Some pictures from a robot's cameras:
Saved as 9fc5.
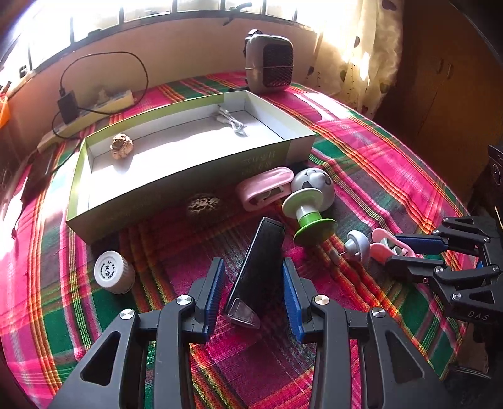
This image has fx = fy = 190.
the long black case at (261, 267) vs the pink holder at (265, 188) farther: The pink holder
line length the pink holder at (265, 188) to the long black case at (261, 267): 6.2 cm
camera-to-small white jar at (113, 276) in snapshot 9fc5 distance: 9.6 cm
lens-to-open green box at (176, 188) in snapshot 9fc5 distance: 13.9 cm
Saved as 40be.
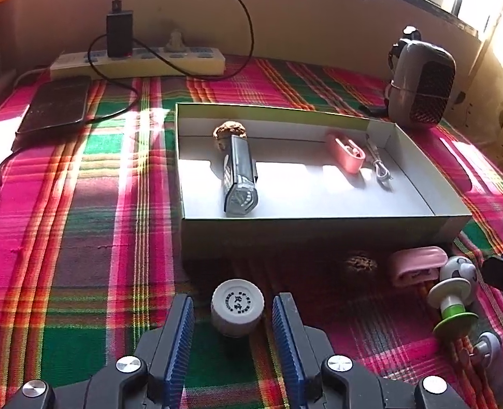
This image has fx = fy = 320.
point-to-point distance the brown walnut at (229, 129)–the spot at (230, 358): 17.9 cm
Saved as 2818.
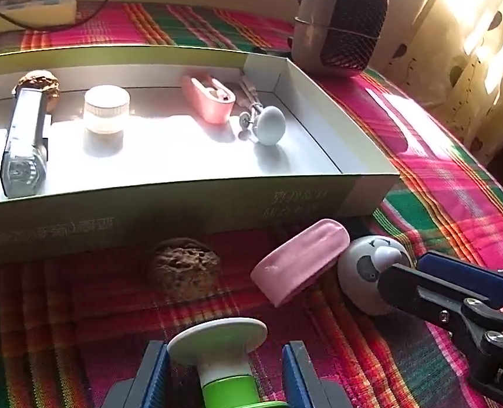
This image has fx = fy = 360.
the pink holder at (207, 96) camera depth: 23.3 cm
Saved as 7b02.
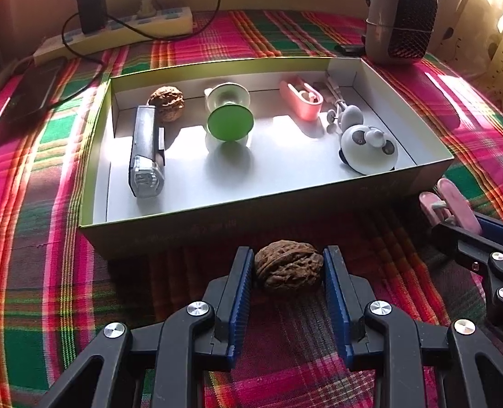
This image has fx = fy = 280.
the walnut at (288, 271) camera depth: 10.7 cm
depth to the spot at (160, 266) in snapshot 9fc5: 12.3 cm
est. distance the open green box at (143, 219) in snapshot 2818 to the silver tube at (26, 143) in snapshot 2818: 6.8 cm
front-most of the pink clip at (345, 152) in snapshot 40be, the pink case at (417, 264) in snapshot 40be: The pink case
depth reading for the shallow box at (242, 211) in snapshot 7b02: 14.0 cm
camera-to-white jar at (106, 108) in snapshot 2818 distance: 19.0 cm
